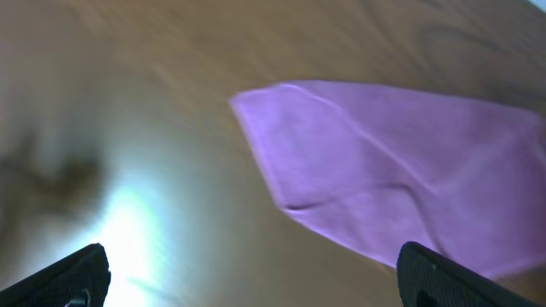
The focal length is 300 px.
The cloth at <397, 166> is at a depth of 343 mm.
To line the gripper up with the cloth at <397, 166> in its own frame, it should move 169 mm to the right and 82 mm down.
